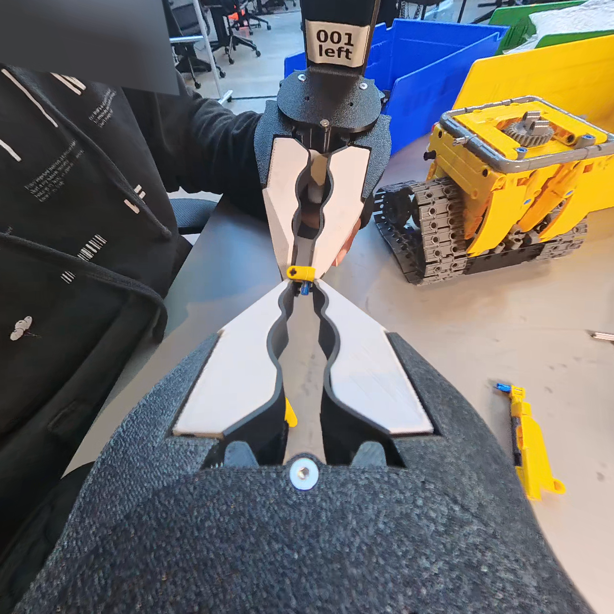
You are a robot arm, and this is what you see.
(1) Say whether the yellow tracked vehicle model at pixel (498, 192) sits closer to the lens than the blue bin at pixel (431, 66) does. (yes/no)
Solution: Yes.
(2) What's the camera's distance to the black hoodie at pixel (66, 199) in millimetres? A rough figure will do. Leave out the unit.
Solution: 192
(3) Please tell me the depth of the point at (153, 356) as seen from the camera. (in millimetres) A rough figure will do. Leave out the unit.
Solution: 236
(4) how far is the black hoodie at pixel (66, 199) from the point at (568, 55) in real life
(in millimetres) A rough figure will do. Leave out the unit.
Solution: 593
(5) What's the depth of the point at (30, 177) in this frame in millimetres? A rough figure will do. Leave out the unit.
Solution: 172
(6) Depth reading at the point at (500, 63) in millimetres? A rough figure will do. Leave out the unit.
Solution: 326
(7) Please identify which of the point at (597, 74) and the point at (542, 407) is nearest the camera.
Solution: point at (542, 407)
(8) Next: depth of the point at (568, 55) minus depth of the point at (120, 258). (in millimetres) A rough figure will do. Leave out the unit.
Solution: 103
